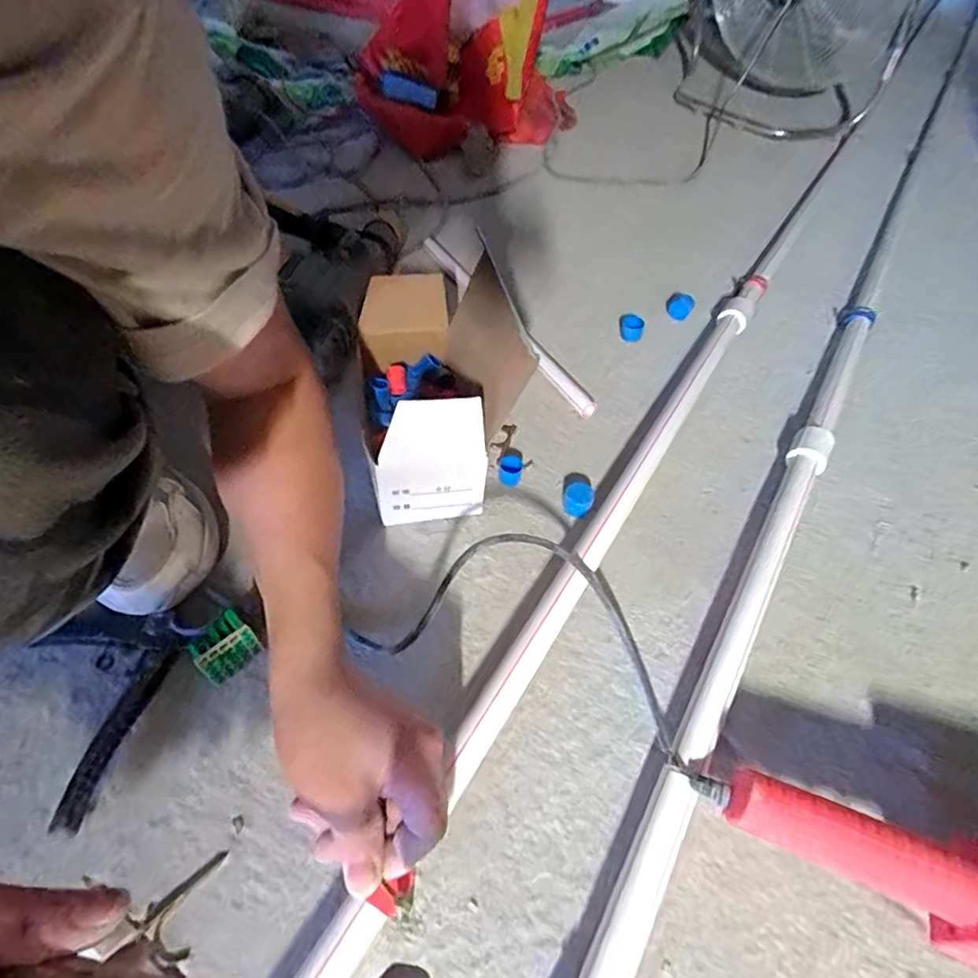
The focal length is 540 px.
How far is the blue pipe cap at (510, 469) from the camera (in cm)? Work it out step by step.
Endpoints: (510, 454), (510, 487)
Real size ≈ 3.3 cm
Size in pixels = 487 − 454 = 33 px
Distance = focal length × real size / size in pixels = 540 × 3.3 / 33 = 54.0 cm
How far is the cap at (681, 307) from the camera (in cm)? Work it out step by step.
Endpoints: (679, 292), (679, 321)
Real size ≈ 4.0 cm
Size in pixels = 321 − 292 = 29 px
Distance = focal length × real size / size in pixels = 540 × 4.0 / 29 = 74.5 cm
